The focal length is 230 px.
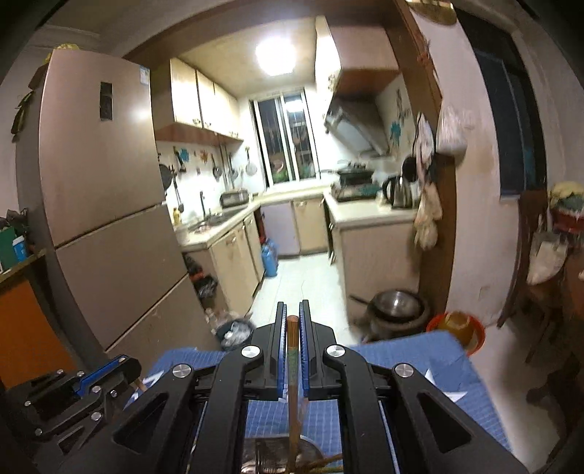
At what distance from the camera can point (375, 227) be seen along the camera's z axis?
121.0 centimetres

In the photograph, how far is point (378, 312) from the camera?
1.151 m

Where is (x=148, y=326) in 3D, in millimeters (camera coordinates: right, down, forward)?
(-529, 289, 673)

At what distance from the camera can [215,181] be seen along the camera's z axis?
106.81 inches

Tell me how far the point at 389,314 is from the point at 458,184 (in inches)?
29.91

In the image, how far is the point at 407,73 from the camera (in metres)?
0.808

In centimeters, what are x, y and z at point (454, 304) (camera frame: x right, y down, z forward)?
(94.3, 32.3, 102.1)

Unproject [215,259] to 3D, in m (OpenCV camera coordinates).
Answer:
(-0.498, 0.074, 1.423)

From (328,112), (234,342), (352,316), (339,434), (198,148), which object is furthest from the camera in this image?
(198,148)

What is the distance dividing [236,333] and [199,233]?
0.814 metres

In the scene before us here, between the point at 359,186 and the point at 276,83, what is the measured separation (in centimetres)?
196.1

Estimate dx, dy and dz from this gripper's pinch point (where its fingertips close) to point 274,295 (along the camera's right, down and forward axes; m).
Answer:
(-0.162, 0.421, 2.025)

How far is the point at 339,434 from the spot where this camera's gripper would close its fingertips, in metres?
0.316

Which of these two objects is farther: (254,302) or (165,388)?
(254,302)

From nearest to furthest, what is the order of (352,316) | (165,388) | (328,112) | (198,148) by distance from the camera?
(165,388)
(352,316)
(328,112)
(198,148)

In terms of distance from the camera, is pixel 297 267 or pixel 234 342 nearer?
pixel 234 342

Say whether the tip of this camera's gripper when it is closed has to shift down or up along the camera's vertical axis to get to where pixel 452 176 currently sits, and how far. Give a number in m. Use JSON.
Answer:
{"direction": "up", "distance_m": 0.374}

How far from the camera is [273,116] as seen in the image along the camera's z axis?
9.145ft

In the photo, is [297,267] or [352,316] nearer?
[352,316]

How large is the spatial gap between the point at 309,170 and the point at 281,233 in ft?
3.421

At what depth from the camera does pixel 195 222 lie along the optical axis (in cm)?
210.3

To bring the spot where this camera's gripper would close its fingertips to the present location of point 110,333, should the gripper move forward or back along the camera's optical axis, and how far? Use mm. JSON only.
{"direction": "forward", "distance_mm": 378}

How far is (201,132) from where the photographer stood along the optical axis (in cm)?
181.1

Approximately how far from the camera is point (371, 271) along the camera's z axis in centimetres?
132.0

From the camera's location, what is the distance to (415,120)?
0.931 metres

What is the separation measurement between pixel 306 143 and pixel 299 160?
0.271m

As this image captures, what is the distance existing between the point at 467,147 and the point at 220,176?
2770mm
